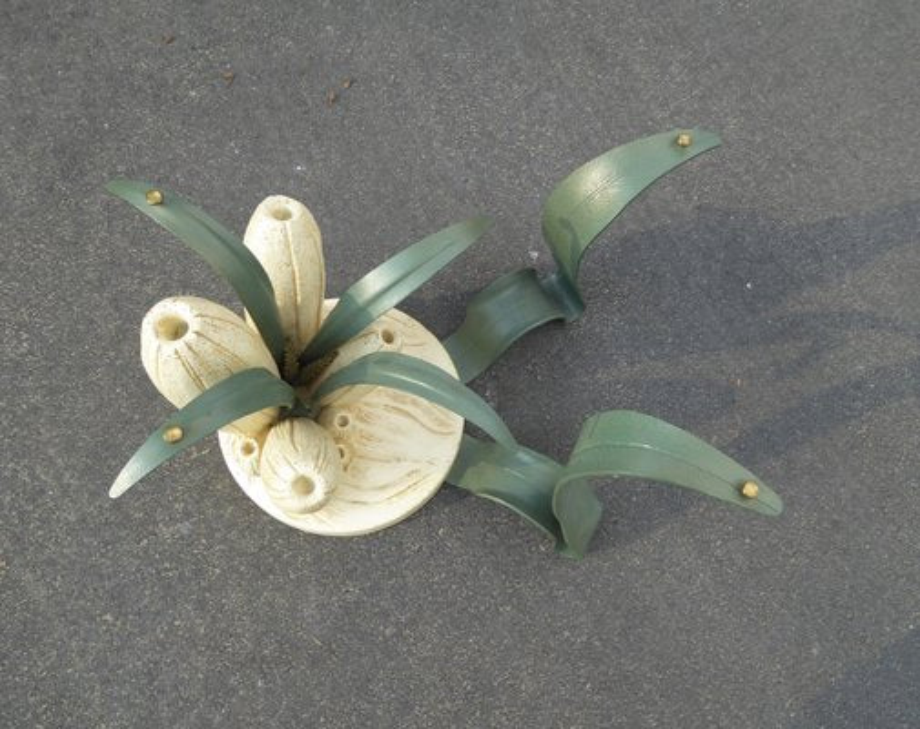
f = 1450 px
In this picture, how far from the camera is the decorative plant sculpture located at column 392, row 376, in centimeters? The depth is 127.8 cm.
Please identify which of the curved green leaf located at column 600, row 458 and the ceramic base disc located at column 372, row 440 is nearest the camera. The nearer one is the curved green leaf.
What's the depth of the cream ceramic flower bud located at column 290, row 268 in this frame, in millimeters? Around 1334 mm.
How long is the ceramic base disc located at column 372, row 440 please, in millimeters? Somewhere around 237 mm.
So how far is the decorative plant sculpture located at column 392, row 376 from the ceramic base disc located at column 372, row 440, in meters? Around 0.224 m.
